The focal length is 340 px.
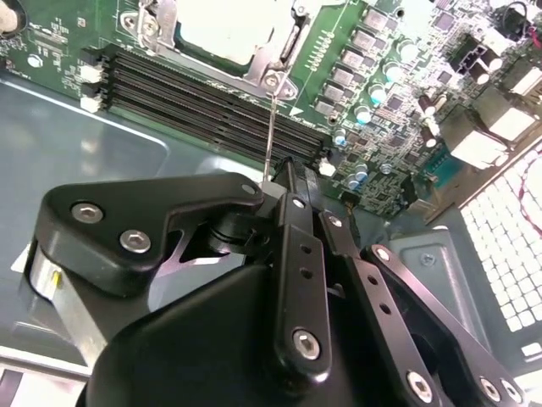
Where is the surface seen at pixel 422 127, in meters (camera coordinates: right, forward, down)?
(0.094, 0.206, -0.045)

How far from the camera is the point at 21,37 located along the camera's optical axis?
0.193 m

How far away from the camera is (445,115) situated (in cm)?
19.9

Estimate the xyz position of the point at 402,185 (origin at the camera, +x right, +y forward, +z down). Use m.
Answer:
(0.094, 0.236, -0.011)

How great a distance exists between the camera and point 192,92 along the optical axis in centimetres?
20.5

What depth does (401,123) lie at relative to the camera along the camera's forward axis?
0.206 metres

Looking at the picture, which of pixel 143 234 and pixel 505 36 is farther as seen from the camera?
pixel 505 36

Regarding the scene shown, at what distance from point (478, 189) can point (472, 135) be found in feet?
0.114

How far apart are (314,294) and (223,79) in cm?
15.4

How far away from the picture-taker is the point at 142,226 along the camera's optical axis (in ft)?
0.256

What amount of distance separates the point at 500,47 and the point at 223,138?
0.164 m

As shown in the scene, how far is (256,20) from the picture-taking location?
167mm

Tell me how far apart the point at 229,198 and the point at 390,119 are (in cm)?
14.1

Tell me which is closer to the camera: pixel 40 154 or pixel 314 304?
pixel 314 304

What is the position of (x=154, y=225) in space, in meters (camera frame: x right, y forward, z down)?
(-0.028, 0.080, 0.006)

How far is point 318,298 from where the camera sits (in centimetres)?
7.8

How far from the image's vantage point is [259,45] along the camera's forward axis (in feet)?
0.577

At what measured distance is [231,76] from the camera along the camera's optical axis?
191 millimetres

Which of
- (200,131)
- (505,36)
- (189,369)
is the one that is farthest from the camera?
(200,131)

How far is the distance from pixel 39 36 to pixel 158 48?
7.3 centimetres

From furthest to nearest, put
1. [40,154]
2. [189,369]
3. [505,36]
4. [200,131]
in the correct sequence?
[200,131]
[40,154]
[505,36]
[189,369]

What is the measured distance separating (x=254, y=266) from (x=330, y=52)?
0.456ft
